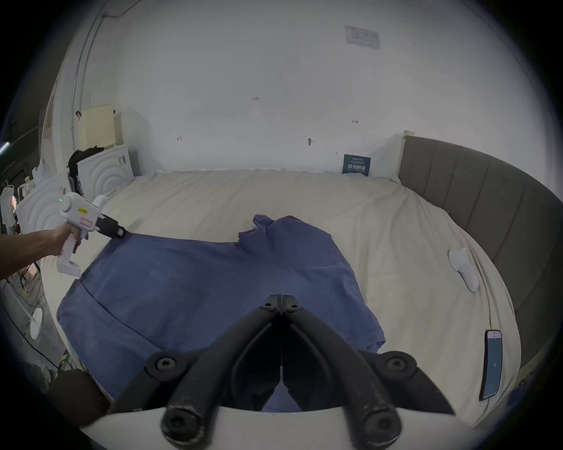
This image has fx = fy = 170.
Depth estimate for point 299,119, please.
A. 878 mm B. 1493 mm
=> A
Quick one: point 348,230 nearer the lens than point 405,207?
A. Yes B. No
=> A
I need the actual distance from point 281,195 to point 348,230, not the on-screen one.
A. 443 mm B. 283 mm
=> B
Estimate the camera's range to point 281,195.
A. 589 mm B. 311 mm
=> A
